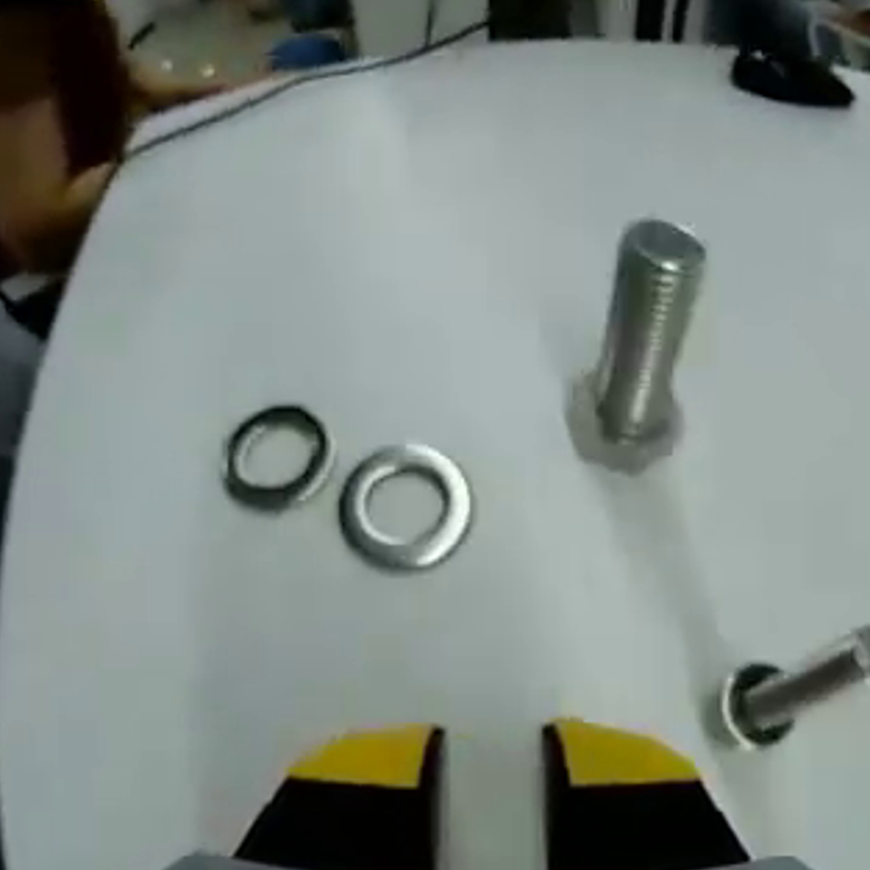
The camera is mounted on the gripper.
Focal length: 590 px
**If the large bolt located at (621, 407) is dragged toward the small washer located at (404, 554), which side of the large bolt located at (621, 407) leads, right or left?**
left

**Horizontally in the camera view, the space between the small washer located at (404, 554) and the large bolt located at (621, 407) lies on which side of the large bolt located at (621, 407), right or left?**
left

